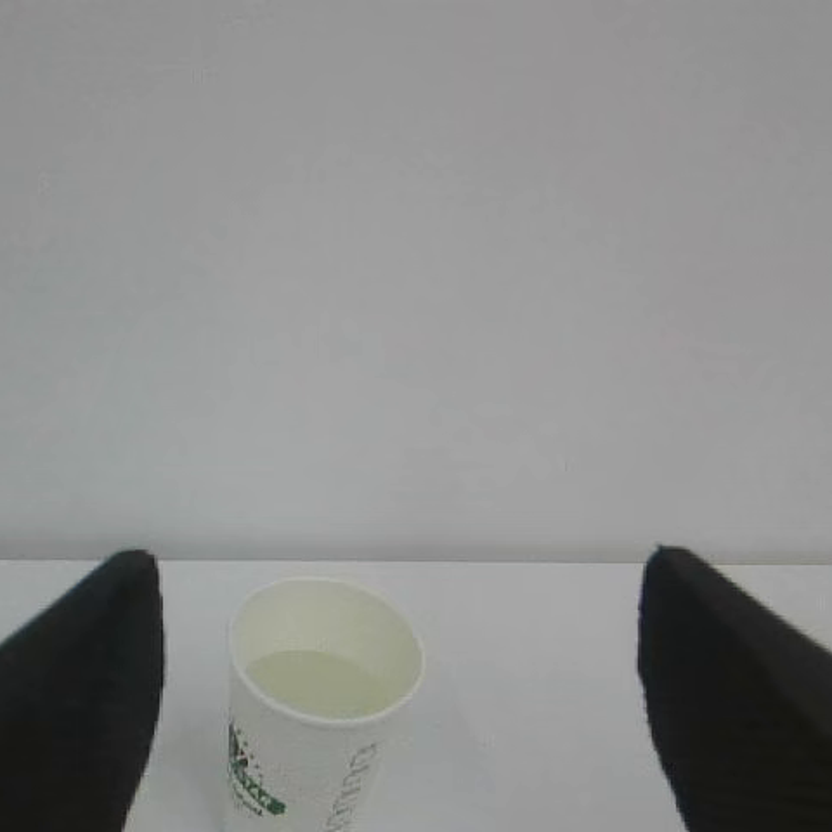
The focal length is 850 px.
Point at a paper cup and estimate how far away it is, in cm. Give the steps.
Pixel: (309, 723)
Edges: (231, 704), (401, 707)
Span in pixels = √((401 - 231)² + (707 - 704)²) = 170 px
True span ≈ 6.3 cm
Depth = focal length × true span / span in pixels = 850 × 6.3 / 170 = 31.5 cm
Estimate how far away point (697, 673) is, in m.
0.096
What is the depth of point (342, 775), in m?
0.326
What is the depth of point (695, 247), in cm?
54.3
